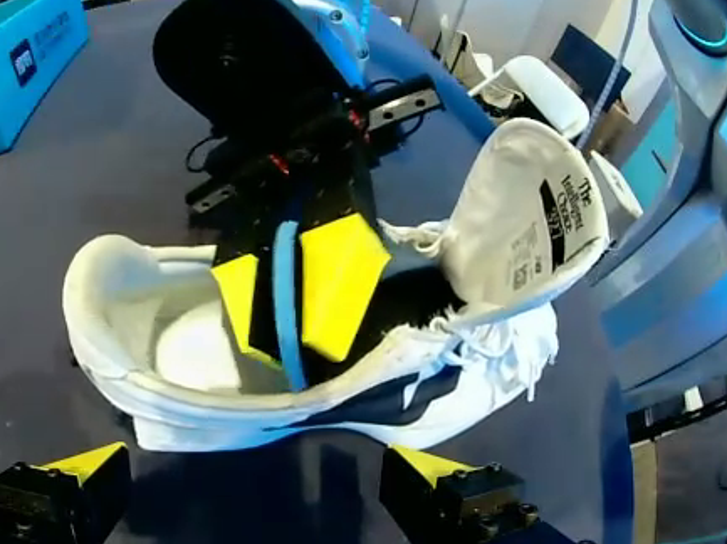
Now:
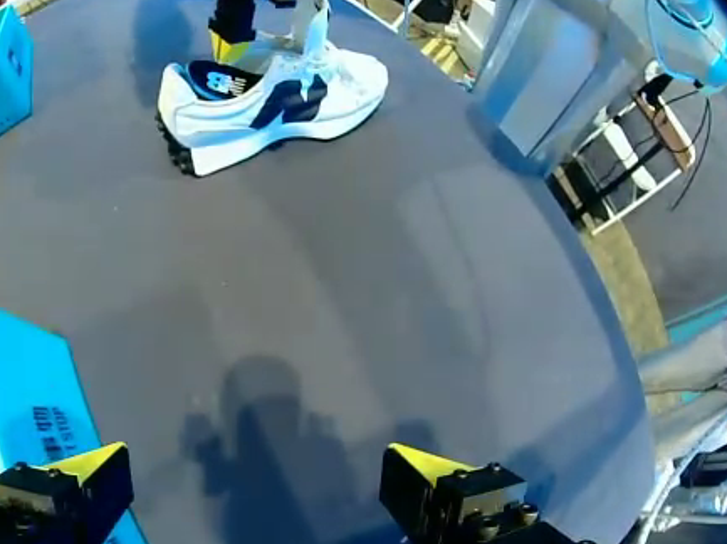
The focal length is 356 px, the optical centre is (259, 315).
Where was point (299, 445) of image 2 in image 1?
out of view
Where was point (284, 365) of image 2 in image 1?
out of view
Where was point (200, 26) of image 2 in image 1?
hidden
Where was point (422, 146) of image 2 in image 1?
[533, 479]
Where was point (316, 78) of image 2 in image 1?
[451, 367]
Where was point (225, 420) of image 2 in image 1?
out of view
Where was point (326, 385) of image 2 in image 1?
out of view
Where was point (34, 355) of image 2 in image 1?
out of view
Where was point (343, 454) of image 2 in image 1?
out of view
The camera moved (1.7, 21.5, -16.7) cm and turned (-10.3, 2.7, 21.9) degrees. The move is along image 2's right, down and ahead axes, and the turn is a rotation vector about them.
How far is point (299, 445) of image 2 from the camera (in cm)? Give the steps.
Match in image 1: out of view, so can't triangulate
Estimated depth ≈ 29.0 cm
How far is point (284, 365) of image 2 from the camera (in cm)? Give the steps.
Match in image 1: out of view, so can't triangulate
Estimated depth ≈ 30.9 cm
